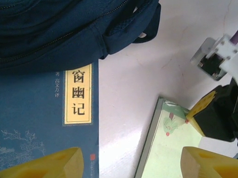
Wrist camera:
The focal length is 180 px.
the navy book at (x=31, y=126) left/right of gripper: Left
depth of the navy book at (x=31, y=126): 19.1cm
